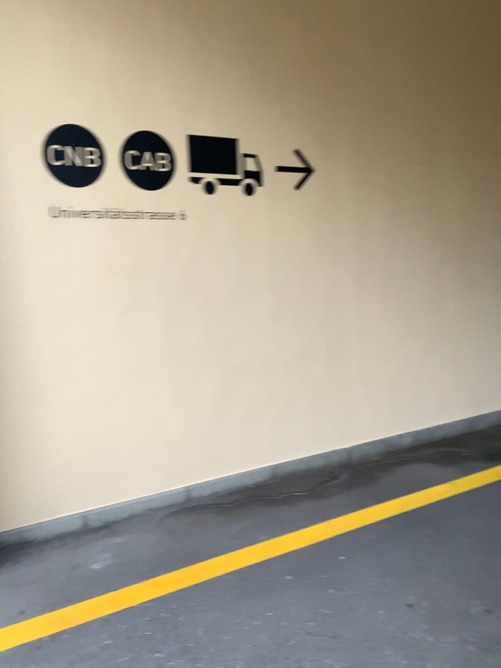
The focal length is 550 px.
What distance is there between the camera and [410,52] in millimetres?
3912

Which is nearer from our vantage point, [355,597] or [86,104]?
[355,597]

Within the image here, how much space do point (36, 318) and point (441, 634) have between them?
238 centimetres

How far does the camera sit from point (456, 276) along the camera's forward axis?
434 centimetres

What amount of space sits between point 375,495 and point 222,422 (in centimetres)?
105

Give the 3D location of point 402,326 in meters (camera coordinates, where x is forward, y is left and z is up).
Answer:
(4.13, -1.14, 0.00)

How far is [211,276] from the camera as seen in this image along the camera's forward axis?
3.39 meters

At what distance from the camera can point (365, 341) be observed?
3.98 metres

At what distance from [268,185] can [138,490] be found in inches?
80.3

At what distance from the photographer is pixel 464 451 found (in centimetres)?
411

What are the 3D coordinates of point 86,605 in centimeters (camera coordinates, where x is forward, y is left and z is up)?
(240, 71, -121)

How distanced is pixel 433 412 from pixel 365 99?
7.83ft

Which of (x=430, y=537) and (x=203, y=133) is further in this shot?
(x=203, y=133)

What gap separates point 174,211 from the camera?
325 centimetres

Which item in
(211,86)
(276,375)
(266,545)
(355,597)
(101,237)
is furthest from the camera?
(276,375)

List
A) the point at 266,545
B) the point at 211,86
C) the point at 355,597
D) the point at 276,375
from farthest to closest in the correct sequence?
the point at 276,375 → the point at 211,86 → the point at 266,545 → the point at 355,597

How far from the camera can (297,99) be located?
355cm

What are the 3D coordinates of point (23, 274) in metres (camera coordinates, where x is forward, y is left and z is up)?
(2.90, 1.18, 0.28)

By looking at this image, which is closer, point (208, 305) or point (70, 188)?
point (70, 188)

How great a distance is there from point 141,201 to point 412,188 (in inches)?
80.2

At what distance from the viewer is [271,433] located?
12.1 ft

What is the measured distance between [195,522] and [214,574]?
0.56 meters

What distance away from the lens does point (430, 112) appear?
4.05 m
